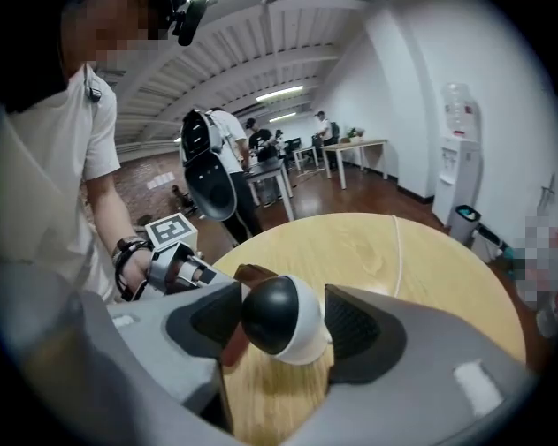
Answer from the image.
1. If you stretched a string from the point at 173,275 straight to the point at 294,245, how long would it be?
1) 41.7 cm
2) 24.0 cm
2)
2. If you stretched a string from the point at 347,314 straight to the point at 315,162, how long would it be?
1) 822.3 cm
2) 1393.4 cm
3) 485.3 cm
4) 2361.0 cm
3)
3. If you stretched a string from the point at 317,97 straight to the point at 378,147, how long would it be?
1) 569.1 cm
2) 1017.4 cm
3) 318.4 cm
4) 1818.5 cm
3)
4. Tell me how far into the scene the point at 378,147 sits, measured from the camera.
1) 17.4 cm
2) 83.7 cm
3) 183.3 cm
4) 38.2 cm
3)
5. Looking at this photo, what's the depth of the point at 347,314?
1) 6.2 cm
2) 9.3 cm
1)
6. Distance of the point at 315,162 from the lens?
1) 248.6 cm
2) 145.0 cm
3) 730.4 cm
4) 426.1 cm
4)
